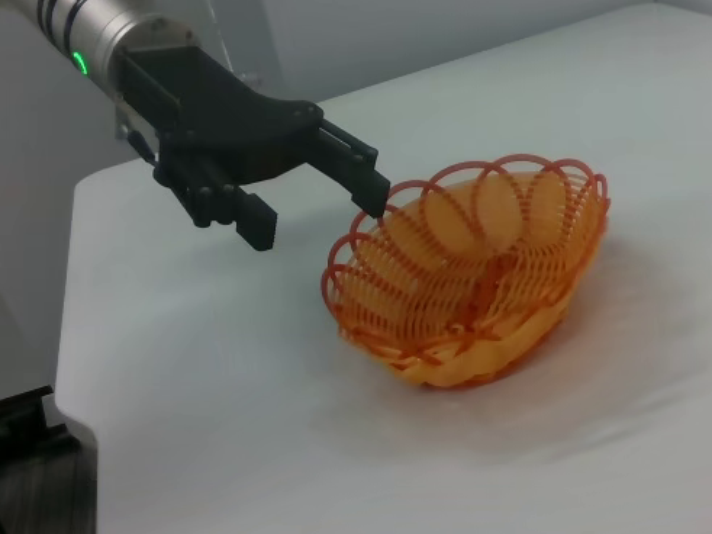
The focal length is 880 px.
far object the surface at (x=418, y=2) vs the surface at (x=9, y=473)	The surface at (x=9, y=473)
the surface at (x=554, y=453) observed depth	34.3 centimeters
straight-line distance the surface at (x=554, y=453) to the surface at (x=9, y=206)	93.1 centimeters
camera range to the surface at (x=351, y=302)	42.3 centimeters
